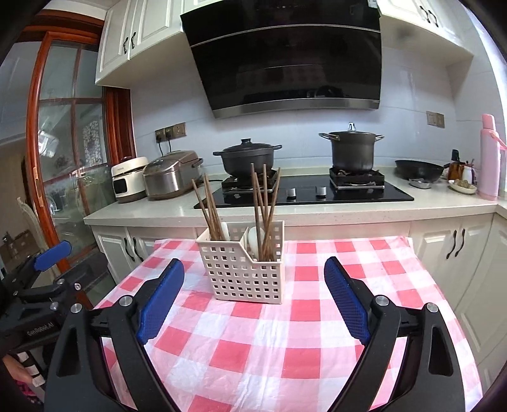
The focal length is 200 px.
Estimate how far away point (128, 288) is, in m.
0.413
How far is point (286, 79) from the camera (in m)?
0.773
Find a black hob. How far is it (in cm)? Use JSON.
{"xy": [310, 192], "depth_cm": 69.8}
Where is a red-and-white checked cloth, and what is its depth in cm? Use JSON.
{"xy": [219, 355], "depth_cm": 24.7}
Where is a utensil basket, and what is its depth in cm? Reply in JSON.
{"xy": [236, 276], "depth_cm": 34.1}
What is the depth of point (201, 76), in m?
0.787
